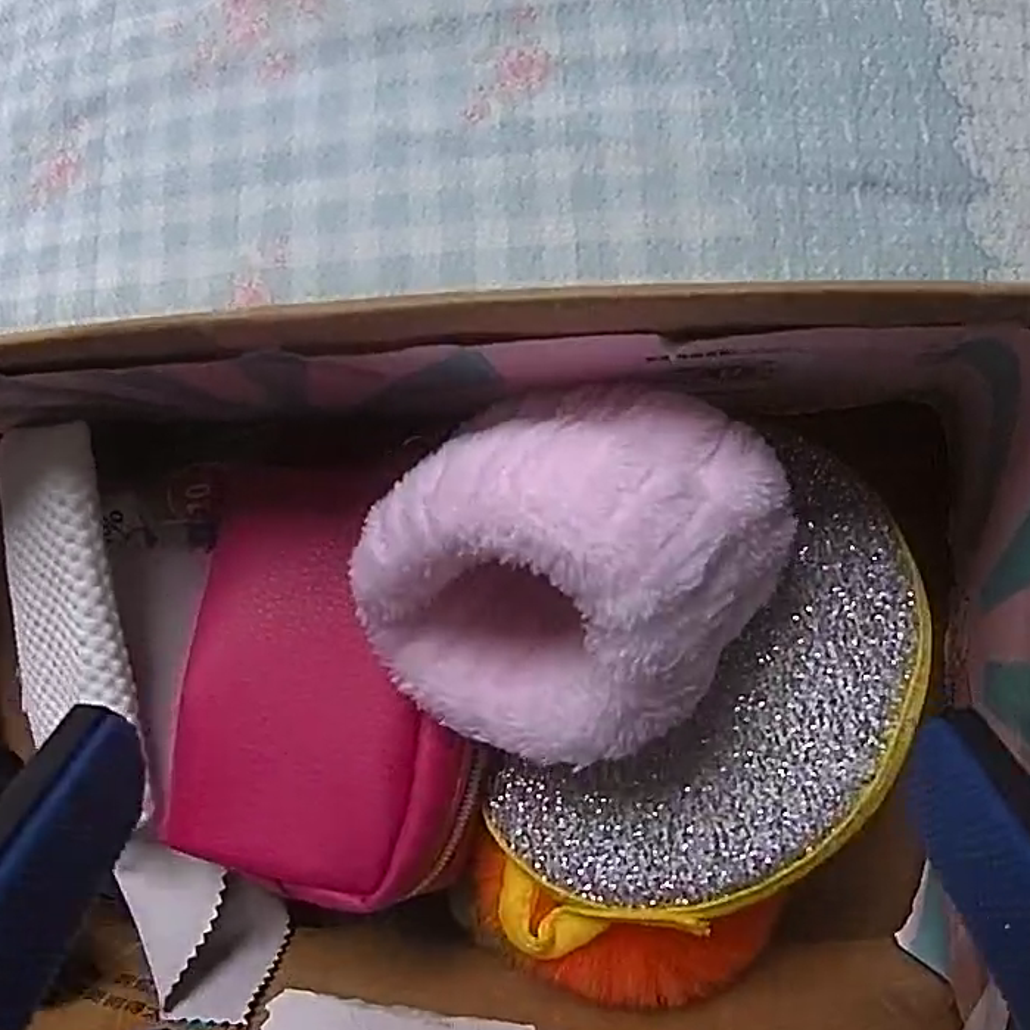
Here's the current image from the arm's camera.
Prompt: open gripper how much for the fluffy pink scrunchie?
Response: roughly 5.6cm

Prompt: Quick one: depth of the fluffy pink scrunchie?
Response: roughly 13.1cm

